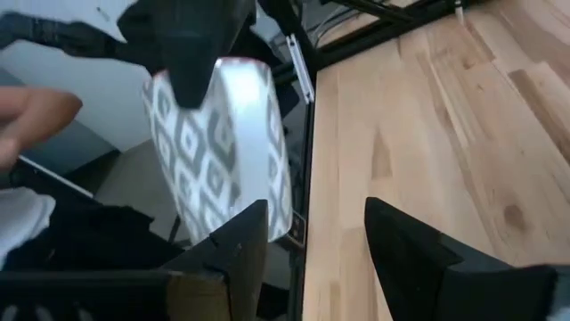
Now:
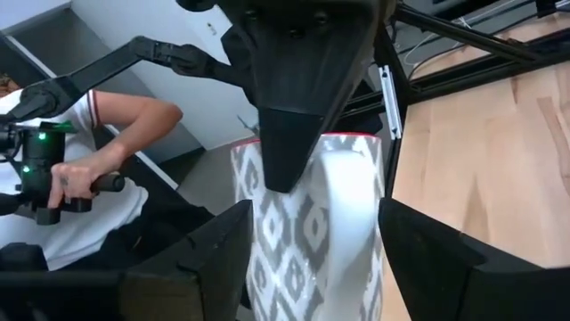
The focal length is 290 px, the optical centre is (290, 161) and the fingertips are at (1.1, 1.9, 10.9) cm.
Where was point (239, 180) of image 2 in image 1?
[152, 112]
